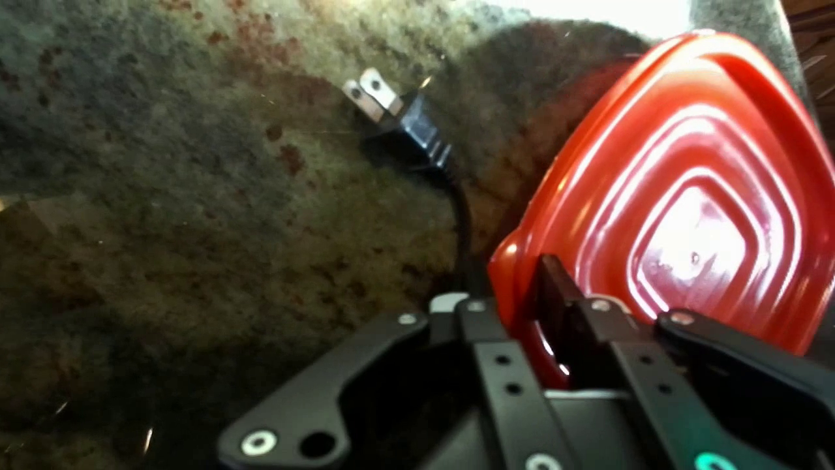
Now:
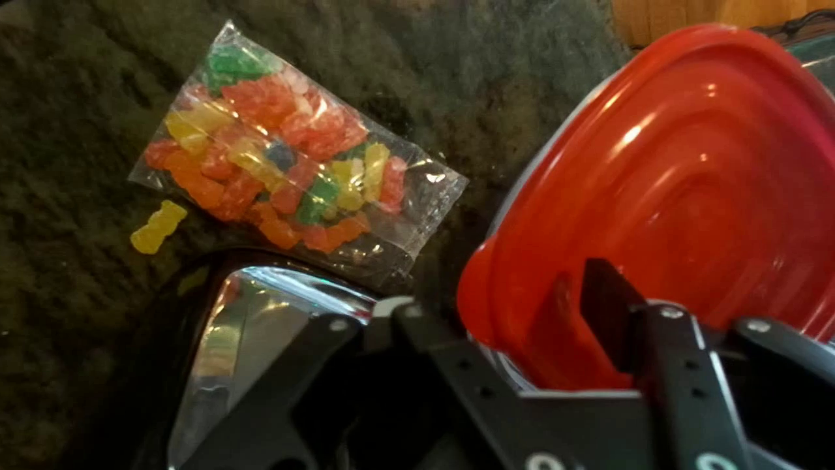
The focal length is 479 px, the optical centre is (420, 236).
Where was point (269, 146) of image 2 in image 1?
out of view
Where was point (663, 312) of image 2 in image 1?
on the gripper
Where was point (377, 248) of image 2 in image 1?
out of view
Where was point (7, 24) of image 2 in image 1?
out of view
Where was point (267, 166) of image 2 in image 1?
out of view
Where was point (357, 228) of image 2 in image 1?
out of view
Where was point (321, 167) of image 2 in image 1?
out of view
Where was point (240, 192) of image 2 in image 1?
out of view
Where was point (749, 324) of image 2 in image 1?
on the gripper
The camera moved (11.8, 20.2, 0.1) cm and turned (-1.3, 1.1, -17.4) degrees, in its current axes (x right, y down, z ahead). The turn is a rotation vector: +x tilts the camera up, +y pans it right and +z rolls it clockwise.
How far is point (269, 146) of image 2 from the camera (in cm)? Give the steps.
In image 1: out of view, so can't triangulate
Depth ≈ 22.1 cm
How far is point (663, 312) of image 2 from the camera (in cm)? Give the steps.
In image 1: it moves with the camera, so can't triangulate
Depth ≈ 12.4 cm
